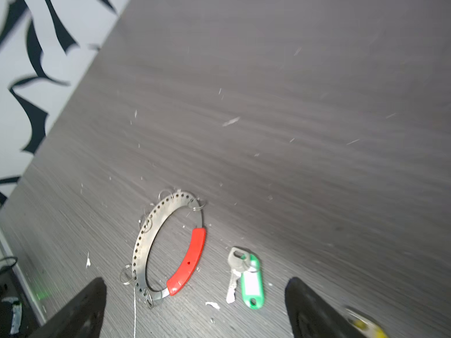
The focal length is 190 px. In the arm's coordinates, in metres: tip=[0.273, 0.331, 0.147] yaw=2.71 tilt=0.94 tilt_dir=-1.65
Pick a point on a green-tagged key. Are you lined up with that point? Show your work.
Green-tagged key: at (247, 279)
Spot straight below the gripper: (249, 272)
Offset right in the picture ≈ -0.002 m
Offset up in the picture ≈ -0.007 m
Picture right, in the arm's axes = (cos(yaw), sin(yaw)) = (cos(2.71), sin(2.71)) = (-0.908, 0.418)
Picture up, in the arm's axes = (-sin(yaw), cos(yaw)) = (-0.418, -0.908)
Move = offset right · picture right + offset up · picture up = -0.002 · (-0.908, 0.418) + (-0.007) · (-0.418, -0.908) = (0.005, 0.006) m
Goal = tip + move = (0.273, 0.331) + (0.005, 0.006) = (0.278, 0.337) m
Length of the move = √(0.005² + 0.006²) = 0.008 m
Lined up (within 0.02 m)? 0.008 < 0.02, so yes
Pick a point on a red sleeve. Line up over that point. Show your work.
Red sleeve: at (188, 262)
Spot straight below the gripper: (249, 272)
Offset right in the picture ≈ -0.072 m
Offset up in the picture ≈ 0.010 m
Picture right, in the arm's axes = (cos(yaw), sin(yaw)) = (cos(2.71), sin(2.71)) = (-0.908, 0.418)
Picture up, in the arm's axes = (-sin(yaw), cos(yaw)) = (-0.418, -0.908)
Move = offset right · picture right + offset up · picture up = -0.072 · (-0.908, 0.418) + 0.010 · (-0.418, -0.908) = (0.061, -0.039) m
Goal = tip + move = (0.273, 0.331) + (0.061, -0.039) = (0.334, 0.292) m
Length of the move = √(0.061² + (-0.039)²) = 0.072 m
Lined up to begin with (within 0.02 m)? 0.072 ≥ 0.02, so no
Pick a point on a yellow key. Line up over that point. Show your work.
Yellow key: at (369, 329)
Spot straight below the gripper: (249, 272)
Offset right in the picture ≈ 0.093 m
Offset up in the picture ≈ -0.039 m
Picture right, in the arm's axes = (cos(yaw), sin(yaw)) = (cos(2.71), sin(2.71)) = (-0.908, 0.418)
Picture up, in the arm's axes = (-sin(yaw), cos(yaw)) = (-0.418, -0.908)
Move = offset right · picture right + offset up · picture up = 0.093 · (-0.908, 0.418) + (-0.039) · (-0.418, -0.908) = (-0.068, 0.074) m
Goal = tip + move = (0.273, 0.331) + (-0.068, 0.074) = (0.205, 0.405) m
Length of the move = √((-0.068)² + 0.074²) = 0.100 m
Lined up to begin with (within 0.02 m)? 0.100 ≥ 0.02, so no
